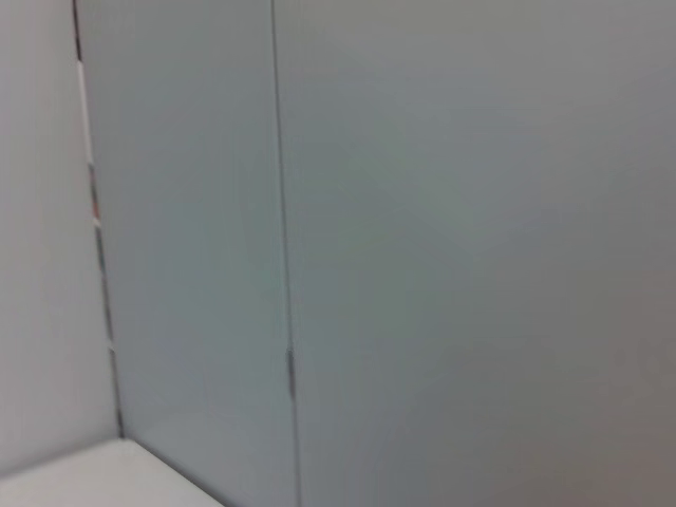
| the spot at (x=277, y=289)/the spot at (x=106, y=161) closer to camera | The spot at (x=277, y=289) |
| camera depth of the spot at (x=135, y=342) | 861 millimeters |
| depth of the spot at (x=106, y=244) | 876 millimeters |
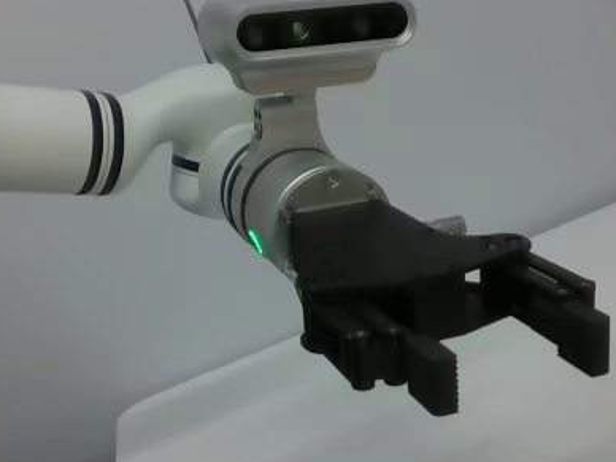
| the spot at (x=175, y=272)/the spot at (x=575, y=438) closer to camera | The spot at (x=575, y=438) |
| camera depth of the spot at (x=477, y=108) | 928 millimeters |
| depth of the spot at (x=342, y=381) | 779 millimeters |
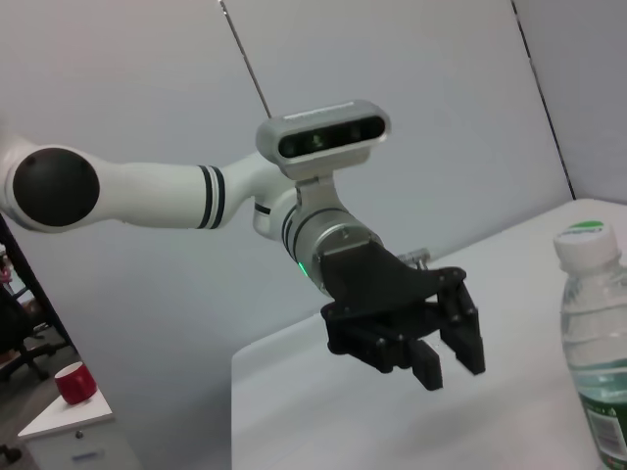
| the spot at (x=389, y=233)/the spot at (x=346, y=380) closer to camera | The spot at (x=346, y=380) |
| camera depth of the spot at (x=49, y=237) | 823 millimeters |
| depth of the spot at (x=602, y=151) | 847 millimeters |
